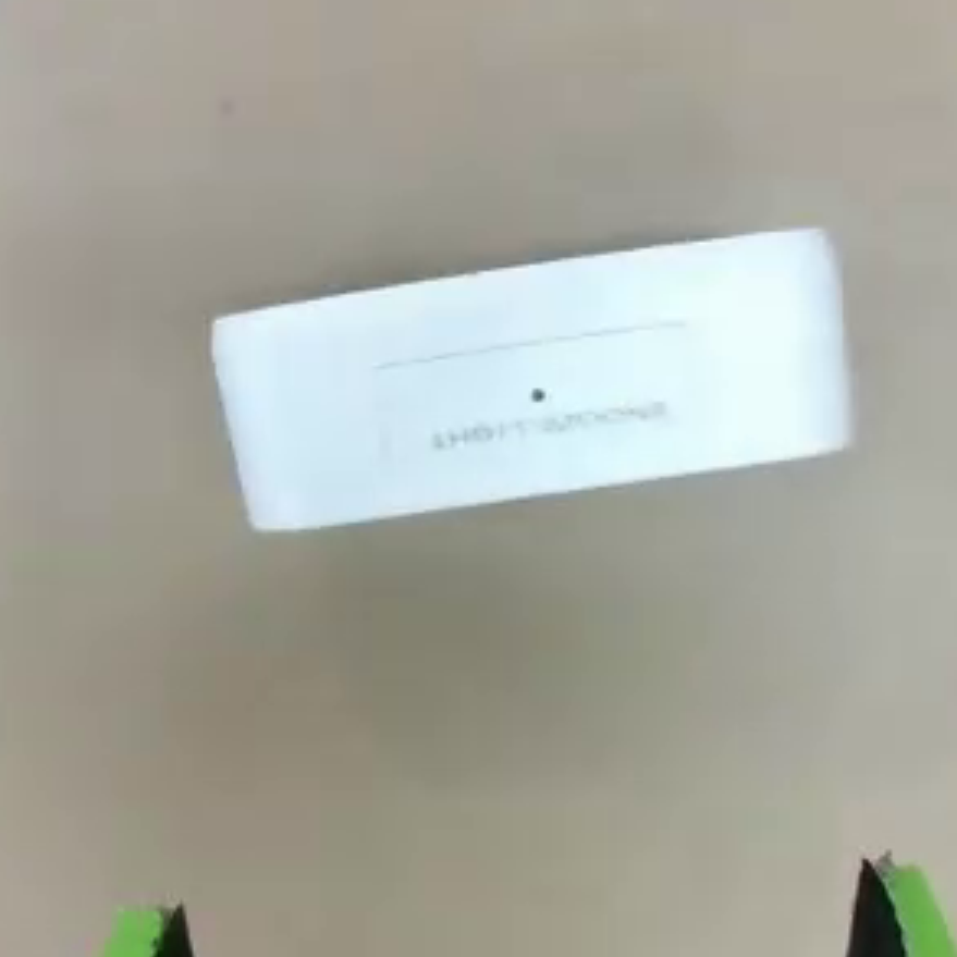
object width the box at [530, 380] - 0.047 metres
